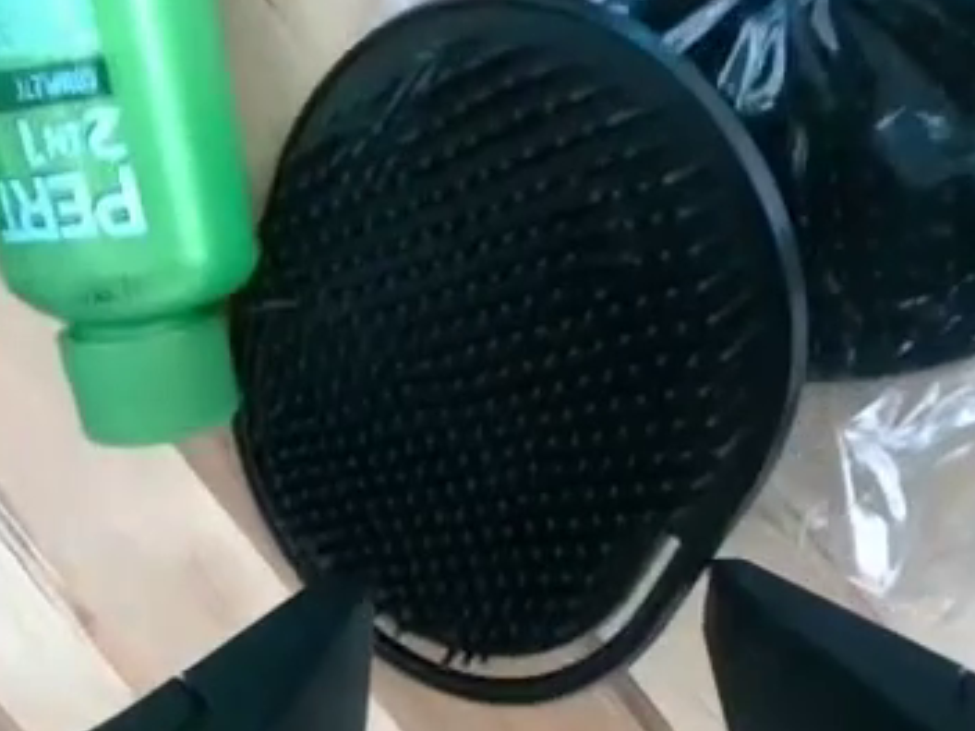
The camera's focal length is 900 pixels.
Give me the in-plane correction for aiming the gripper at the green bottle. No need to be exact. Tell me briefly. Go 0.05 metres to the left and 0.05 metres up.
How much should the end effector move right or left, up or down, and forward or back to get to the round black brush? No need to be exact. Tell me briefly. Approximately 0.00 metres to the left, 0.03 metres up and 0.01 metres forward.
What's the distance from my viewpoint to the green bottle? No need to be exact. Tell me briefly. Looks like 0.10 metres.
